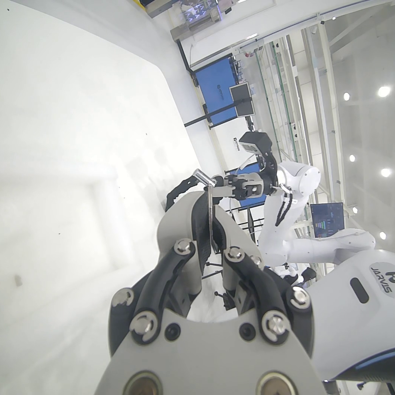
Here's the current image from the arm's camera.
What distance separates point (256,32) from the camera (m)? Return JSON. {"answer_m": 3.45}
checking depth order, point (363,207) or point (240,87) nearer the camera? Return JSON. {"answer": "point (240,87)"}
what depth is point (379,276) at
In m, please. Return JSON. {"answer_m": 0.34}
Which of point (362,198) or point (96,381) is the shorter distance from the camera? Return JSON. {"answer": "point (96,381)"}
How far is point (379,276) to point (360,117) (m)? Return JSON. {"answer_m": 5.47}
